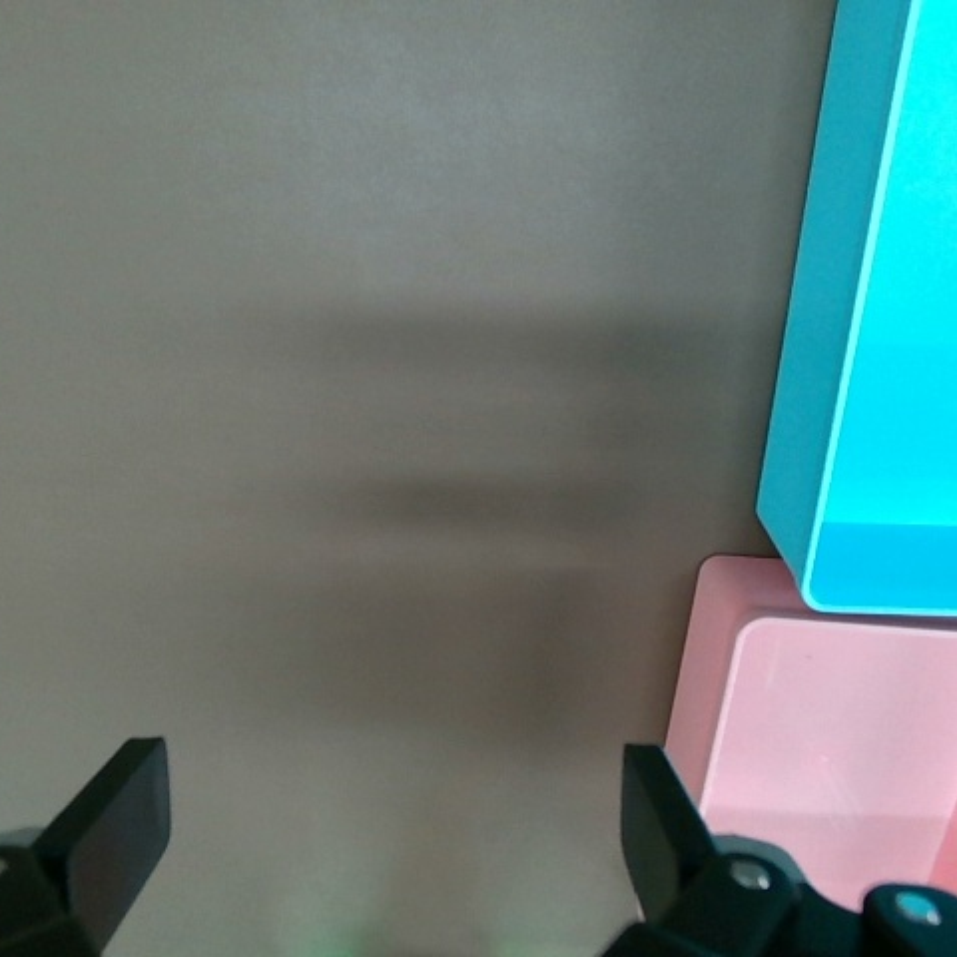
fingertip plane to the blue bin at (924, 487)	321 mm
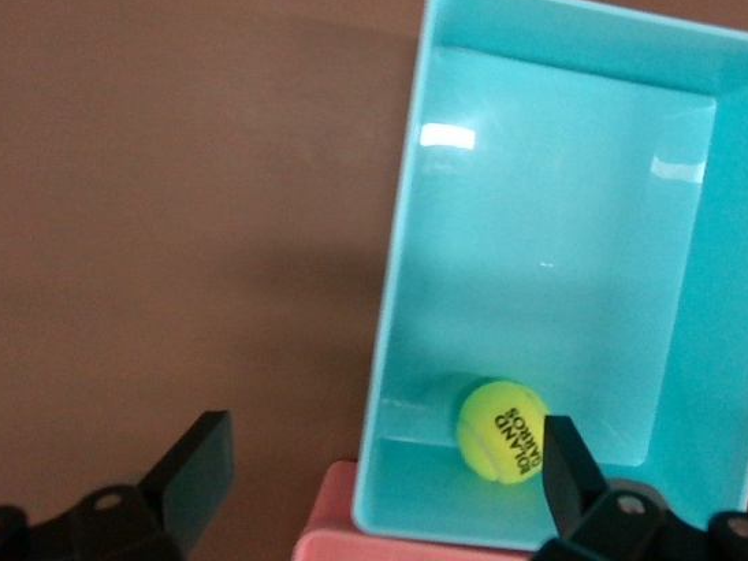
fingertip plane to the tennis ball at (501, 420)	177 mm
